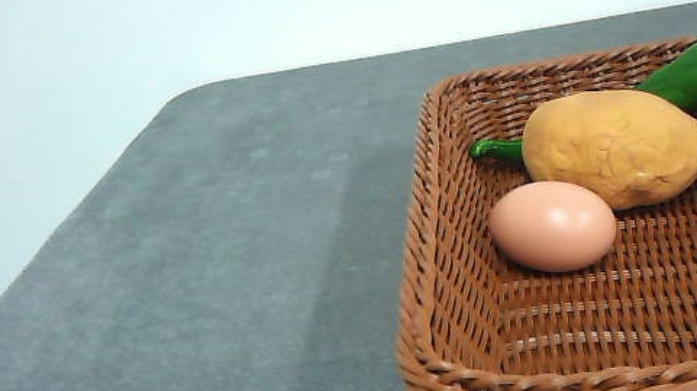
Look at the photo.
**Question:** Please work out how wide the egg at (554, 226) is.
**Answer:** 5.8 cm.

